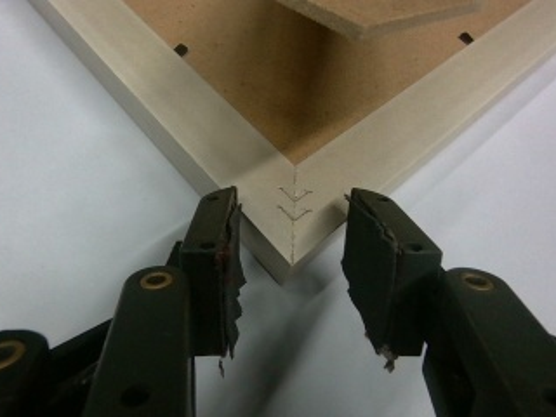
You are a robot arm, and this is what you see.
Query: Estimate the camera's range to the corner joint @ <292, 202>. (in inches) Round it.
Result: about 4 inches
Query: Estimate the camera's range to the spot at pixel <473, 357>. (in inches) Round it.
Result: about 2 inches
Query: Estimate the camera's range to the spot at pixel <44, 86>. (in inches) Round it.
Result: about 6 inches
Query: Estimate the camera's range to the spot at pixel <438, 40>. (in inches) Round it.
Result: about 7 inches
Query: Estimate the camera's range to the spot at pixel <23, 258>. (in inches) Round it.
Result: about 4 inches
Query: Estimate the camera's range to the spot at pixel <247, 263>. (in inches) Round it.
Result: about 4 inches
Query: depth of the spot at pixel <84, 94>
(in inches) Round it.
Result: about 6 inches
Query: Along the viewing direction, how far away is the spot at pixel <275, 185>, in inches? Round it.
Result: about 4 inches
